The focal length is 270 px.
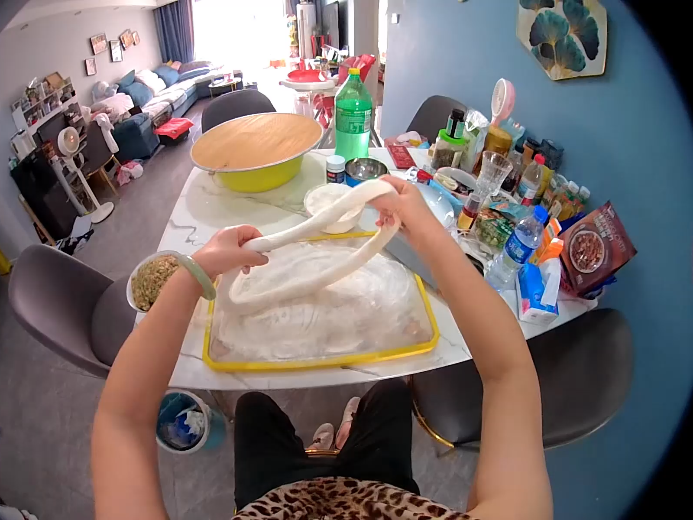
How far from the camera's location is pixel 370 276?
0.541 metres

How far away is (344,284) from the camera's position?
52.5 centimetres

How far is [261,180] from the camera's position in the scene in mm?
726

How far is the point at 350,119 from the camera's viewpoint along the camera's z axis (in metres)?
0.652

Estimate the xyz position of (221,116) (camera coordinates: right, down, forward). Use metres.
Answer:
(-0.459, -0.551, 0.825)

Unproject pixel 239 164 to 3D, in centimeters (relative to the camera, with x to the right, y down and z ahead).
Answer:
(-26.0, -24.0, 59.2)

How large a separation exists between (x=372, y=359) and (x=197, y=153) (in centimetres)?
68.0

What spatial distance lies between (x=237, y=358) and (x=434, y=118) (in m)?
1.491

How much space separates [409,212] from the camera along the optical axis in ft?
1.165

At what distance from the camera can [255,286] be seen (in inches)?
19.86

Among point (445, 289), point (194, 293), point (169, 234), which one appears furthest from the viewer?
point (169, 234)

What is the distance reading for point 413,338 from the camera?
0.460 m

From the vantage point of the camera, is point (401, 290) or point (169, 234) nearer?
point (401, 290)

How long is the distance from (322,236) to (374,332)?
0.833 feet

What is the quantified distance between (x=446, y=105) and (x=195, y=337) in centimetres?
160.1

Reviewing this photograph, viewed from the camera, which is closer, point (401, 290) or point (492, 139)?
point (401, 290)

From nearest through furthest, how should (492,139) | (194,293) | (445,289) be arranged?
1. (194,293)
2. (445,289)
3. (492,139)

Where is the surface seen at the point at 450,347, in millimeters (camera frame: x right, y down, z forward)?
(205, 165, 466)

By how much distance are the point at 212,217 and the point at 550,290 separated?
860mm

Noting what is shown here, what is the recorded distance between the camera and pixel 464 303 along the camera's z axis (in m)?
0.326

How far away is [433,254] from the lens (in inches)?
14.05

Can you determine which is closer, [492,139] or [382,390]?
[382,390]

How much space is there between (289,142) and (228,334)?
0.517 metres
